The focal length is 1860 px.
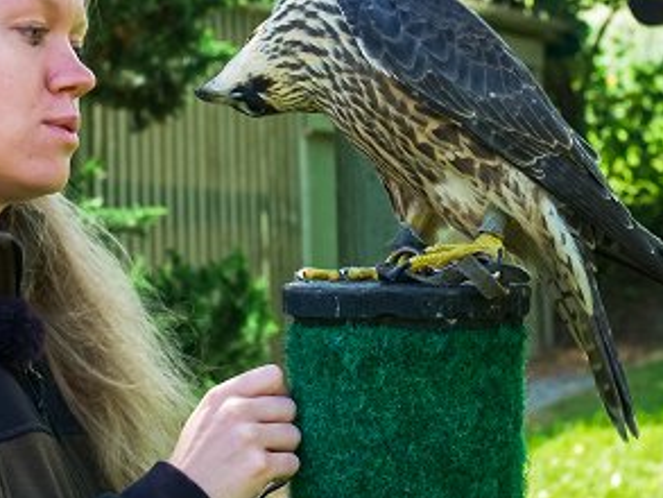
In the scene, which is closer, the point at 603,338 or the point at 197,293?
the point at 603,338

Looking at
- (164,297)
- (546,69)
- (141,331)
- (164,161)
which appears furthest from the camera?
(546,69)

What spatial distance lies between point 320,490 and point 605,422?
6.64m

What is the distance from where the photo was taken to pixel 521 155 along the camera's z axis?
2388 mm

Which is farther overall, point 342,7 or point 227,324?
point 227,324

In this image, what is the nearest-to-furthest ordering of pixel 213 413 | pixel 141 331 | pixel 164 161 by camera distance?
1. pixel 213 413
2. pixel 141 331
3. pixel 164 161

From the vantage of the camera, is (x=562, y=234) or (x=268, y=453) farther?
(x=562, y=234)

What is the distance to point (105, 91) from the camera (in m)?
6.03

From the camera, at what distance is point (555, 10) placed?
13.3 meters

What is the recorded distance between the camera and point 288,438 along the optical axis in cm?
181

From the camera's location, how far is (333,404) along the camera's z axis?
5.98ft

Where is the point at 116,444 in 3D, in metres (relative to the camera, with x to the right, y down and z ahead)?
(-0.24, 0.22, 2.07)

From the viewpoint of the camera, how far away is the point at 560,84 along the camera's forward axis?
13616mm

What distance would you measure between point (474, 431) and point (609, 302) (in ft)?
38.2

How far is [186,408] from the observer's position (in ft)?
7.83

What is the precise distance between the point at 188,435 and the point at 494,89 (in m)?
0.82

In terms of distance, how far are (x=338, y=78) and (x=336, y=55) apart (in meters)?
0.03

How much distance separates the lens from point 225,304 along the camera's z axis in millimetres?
6190

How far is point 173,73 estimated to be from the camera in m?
6.07

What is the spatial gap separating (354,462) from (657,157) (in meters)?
11.8

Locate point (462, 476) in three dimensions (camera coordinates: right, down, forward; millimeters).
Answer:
(128, 223, 1846)

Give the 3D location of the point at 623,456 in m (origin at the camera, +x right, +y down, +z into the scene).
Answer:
(1.15, 0.82, 7.50)

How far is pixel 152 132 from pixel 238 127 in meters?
1.04
